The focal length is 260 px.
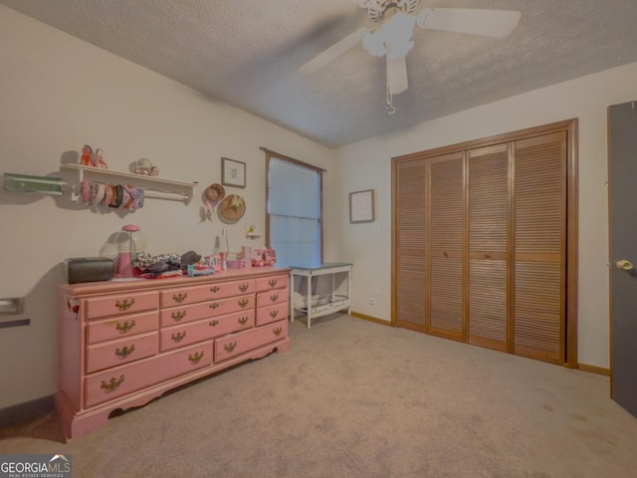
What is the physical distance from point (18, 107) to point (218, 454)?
2.39 m

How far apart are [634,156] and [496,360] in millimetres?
1861

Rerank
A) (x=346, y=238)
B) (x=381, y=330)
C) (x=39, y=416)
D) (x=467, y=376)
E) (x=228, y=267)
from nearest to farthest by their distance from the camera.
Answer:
(x=39, y=416), (x=467, y=376), (x=228, y=267), (x=381, y=330), (x=346, y=238)

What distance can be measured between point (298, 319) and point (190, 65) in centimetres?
300

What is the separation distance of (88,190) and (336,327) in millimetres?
2786

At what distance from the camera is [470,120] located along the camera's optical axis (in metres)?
2.83

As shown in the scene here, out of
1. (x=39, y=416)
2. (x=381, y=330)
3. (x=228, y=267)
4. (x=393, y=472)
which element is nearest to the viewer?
(x=393, y=472)

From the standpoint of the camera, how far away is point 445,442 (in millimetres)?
1422

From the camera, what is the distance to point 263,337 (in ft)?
7.85

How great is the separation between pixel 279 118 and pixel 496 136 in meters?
2.33

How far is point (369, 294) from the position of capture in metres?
3.67

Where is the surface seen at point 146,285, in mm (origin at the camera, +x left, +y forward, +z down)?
(1124, 1704, 303)

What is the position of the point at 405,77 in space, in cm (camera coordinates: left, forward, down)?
(-59, 176, -109)

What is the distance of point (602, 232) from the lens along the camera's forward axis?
2.17 meters

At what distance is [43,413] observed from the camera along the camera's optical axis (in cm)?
167

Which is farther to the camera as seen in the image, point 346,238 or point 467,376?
point 346,238

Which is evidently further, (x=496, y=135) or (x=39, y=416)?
(x=496, y=135)

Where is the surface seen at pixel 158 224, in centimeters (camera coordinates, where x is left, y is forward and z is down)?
(137, 223, -12)

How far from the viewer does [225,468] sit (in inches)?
49.3

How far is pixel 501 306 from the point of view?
8.60ft

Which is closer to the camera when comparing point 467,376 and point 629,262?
point 629,262

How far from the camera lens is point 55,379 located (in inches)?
69.2

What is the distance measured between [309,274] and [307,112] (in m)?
1.83
